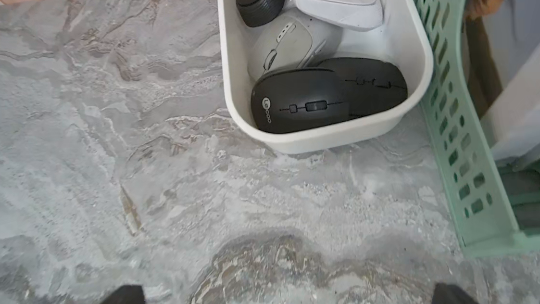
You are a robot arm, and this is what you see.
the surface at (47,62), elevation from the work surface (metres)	0.000
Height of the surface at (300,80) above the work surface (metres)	0.060
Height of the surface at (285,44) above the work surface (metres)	0.036
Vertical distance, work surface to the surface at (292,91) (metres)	0.057
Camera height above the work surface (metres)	0.285
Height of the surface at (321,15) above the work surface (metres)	0.046
